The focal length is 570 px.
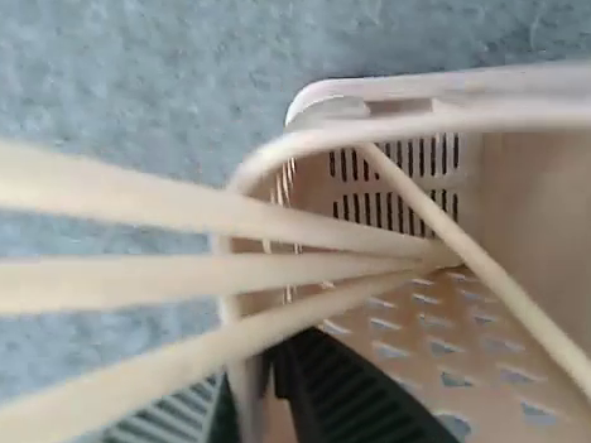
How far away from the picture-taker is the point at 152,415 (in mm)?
94

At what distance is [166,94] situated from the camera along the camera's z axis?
25.4cm

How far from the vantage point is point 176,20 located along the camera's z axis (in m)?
0.26

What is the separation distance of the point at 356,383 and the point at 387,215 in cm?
16.4

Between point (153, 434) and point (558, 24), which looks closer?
point (153, 434)

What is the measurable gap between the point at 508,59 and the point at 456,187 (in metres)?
0.06

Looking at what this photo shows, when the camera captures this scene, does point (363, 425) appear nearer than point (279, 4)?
Yes

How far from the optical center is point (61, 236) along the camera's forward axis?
0.25 metres

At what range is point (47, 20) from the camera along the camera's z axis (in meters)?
0.26

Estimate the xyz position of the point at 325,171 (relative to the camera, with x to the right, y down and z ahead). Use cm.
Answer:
(1.3, -2.2, 25.0)

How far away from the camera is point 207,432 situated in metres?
0.09

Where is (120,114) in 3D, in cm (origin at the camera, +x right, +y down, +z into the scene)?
(-7.5, -4.6, 25.3)

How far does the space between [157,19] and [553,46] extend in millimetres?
176

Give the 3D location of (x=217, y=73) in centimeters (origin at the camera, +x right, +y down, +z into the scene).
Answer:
(-3.4, -6.4, 25.5)

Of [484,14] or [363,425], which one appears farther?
[484,14]

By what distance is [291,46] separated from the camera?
0.843 feet

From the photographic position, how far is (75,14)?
0.26 meters

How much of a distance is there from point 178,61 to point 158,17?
0.02m

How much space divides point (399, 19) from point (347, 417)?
0.687 feet

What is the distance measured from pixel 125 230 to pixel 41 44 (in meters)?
0.09

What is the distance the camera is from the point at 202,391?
0.10m
